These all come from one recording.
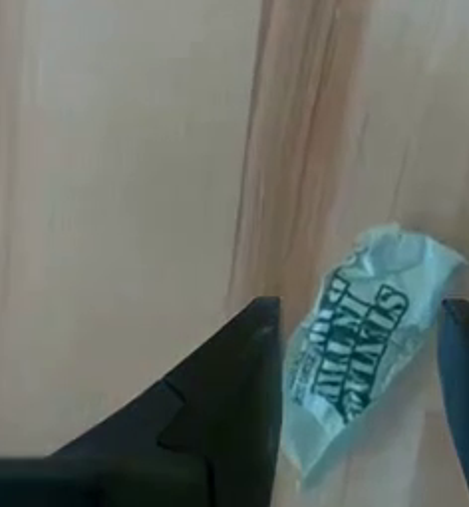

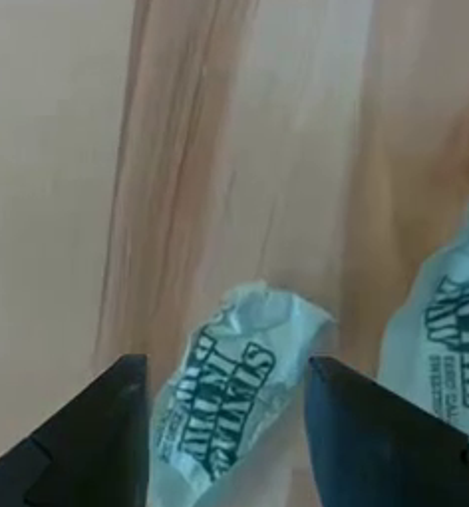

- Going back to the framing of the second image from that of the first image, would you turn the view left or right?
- Right.
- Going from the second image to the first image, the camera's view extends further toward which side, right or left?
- Left.
